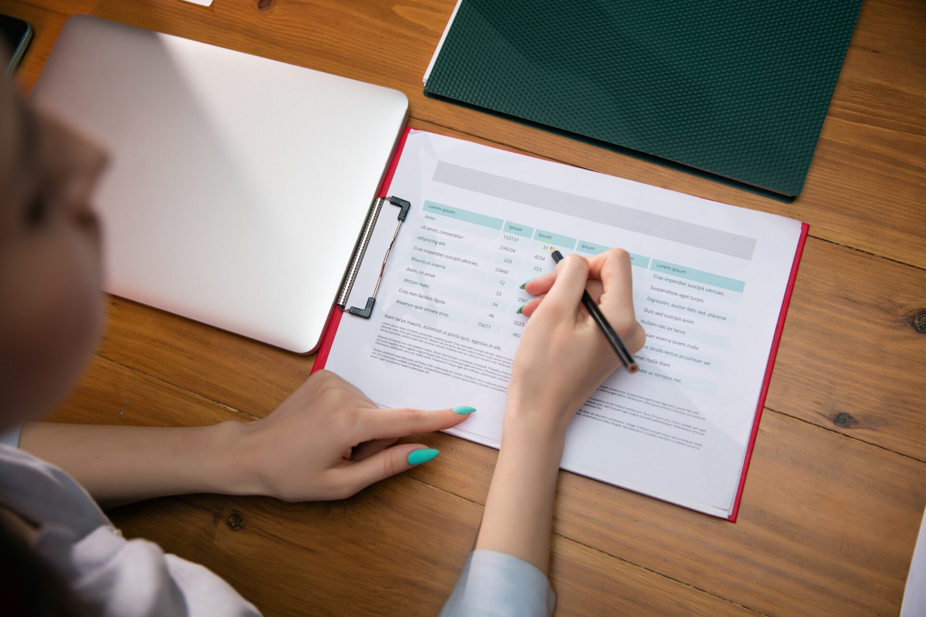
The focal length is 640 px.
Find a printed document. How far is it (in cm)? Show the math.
Position in the image: (510, 245)
Endpoints: (370, 249), (762, 371)
Size in the image = √((762 - 370)² + (371 - 249)²) = 411 px
Actual size ≈ 29.9 cm
Distance = focal length · actual size / size in the image = 640 · 29.9 / 411 = 46.6 cm
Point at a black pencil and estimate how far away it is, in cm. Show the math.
Position in the image: (605, 327)
Endpoints: (554, 251), (635, 372)
Size in the image = √((635 - 554)² + (372 - 251)²) = 146 px
Actual size ≈ 9.6 cm
Distance = focal length · actual size / size in the image = 640 · 9.6 / 146 = 42.1 cm
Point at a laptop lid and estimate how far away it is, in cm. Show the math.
Position in the image: (223, 173)
Endpoints: (57, 43), (343, 270)
Size in the image = √((343 - 57)² + (270 - 43)²) = 365 px
Actual size ≈ 28.6 cm
Distance = focal length · actual size / size in the image = 640 · 28.6 / 365 = 50.1 cm
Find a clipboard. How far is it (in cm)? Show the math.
Position in the image: (767, 376)
Endpoints: (359, 257), (770, 368)
Size in the image = √((770 - 359)² + (368 - 257)²) = 426 px
Actual size ≈ 31.6 cm
Distance = focal length · actual size / size in the image = 640 · 31.6 / 426 = 47.5 cm
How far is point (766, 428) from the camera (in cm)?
43.5
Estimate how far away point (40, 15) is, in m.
0.570
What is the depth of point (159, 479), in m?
0.429
